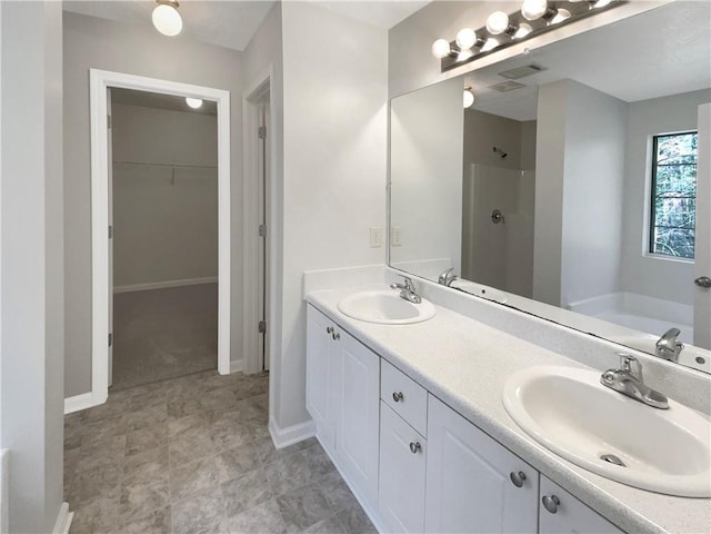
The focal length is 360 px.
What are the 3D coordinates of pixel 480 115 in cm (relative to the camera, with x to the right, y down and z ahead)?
(58, -71, 170)

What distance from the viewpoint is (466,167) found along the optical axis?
70.3 inches

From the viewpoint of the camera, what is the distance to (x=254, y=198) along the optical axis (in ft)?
9.10

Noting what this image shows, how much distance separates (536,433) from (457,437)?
0.26 m

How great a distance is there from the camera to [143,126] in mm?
5113

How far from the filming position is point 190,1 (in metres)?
2.03

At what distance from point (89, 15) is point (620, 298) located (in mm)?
3150

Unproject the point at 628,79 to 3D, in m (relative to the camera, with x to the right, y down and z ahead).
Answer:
(0.87, -0.60, 1.16)

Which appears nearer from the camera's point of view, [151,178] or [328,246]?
[328,246]

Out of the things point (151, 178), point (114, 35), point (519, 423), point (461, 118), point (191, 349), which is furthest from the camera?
point (151, 178)

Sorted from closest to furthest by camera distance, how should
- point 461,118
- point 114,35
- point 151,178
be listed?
point 461,118 → point 114,35 → point 151,178

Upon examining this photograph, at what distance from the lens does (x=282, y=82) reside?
73.9 inches

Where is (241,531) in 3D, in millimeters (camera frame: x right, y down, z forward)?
(-474, 1098, 1518)

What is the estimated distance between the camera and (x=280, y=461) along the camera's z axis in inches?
76.5

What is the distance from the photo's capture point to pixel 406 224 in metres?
2.18

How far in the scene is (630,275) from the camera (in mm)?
1190

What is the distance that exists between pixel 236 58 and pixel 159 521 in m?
2.84

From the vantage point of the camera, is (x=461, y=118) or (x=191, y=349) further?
(x=191, y=349)

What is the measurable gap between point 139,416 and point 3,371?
4.15 feet

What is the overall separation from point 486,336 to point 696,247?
2.31 feet

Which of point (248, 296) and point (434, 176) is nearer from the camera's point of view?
point (434, 176)

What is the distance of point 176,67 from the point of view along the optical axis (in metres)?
2.49

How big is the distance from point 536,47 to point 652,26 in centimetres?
39
